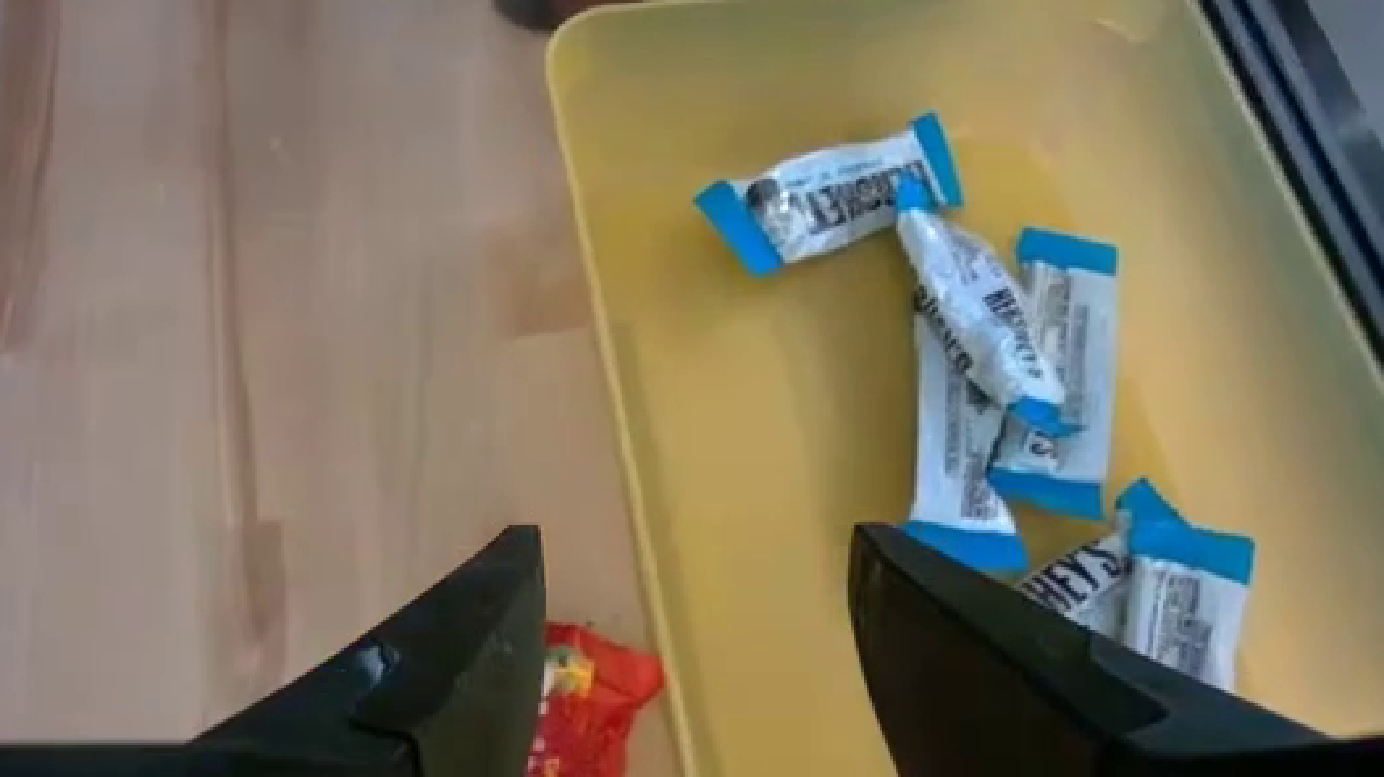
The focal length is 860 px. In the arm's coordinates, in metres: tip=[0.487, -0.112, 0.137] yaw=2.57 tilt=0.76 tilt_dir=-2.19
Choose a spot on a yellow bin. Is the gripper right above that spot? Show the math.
Yellow bin: at (1059, 59)
Where the gripper would land: (658, 684)
Offset right in the picture ≈ 0.127 m
Offset up in the picture ≈ 0.189 m
Picture right, in the arm's axes = (cos(yaw), sin(yaw)) = (cos(2.57), sin(2.57)) = (-0.841, 0.541)
Picture up, in the arm's axes = (-sin(yaw), cos(yaw)) = (-0.541, -0.841)
Move = offset right · picture right + offset up · picture up = 0.127 · (-0.841, 0.541) + 0.189 · (-0.541, -0.841) = (-0.209, -0.090) m
New position = tip + move = (0.487, -0.112) + (-0.209, -0.090) = (0.278, -0.202) m
Distance to move = √((-0.209)² + (-0.090)²) = 0.228 m
Lined up (within 0.02 m)? 0.228 ≥ 0.02, so no
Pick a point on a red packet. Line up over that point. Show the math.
Red packet: at (605, 678)
Where the gripper would land: (658, 684)
Offset right in the picture ≈ -0.014 m
Offset up in the picture ≈ 0.002 m
Picture right, in the arm's axes = (cos(yaw), sin(yaw)) = (cos(2.57), sin(2.57)) = (-0.841, 0.541)
Picture up, in the arm's axes = (-sin(yaw), cos(yaw)) = (-0.541, -0.841)
Move = offset right · picture right + offset up · picture up = -0.014 · (-0.841, 0.541) + 0.002 · (-0.541, -0.841) = (0.011, -0.009) m
New position = tip + move = (0.487, -0.112) + (0.011, -0.009) = (0.498, -0.121) m
Distance to move = √(0.011² + (-0.009)²) = 0.014 m
Lined up before the move (within 0.02 m)? 0.014 < 0.02, so yes
